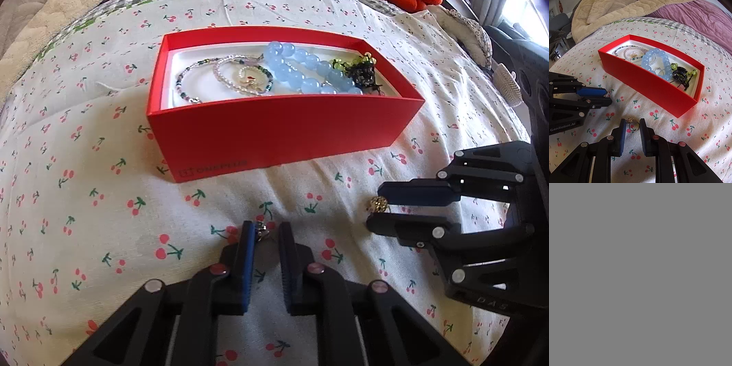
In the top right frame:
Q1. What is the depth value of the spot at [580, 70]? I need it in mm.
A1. The camera sees the spot at [580, 70] at a depth of 177 mm.

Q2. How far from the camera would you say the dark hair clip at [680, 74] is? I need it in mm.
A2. Seen from the camera, the dark hair clip at [680, 74] lies at a depth of 117 mm.

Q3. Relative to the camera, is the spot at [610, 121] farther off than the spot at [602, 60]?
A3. no

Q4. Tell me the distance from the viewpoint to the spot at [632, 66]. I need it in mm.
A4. The distance between the lens and the spot at [632, 66] is 112 mm.

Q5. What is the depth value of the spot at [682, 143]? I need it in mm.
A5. Along the camera's viewing axis, the spot at [682, 143] is 61 mm out.

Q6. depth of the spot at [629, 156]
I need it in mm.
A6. The spot at [629, 156] appears at a camera distance of 96 mm.

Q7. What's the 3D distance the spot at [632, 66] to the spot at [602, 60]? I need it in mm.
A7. The vector from the spot at [632, 66] to the spot at [602, 60] has a length of 77 mm.

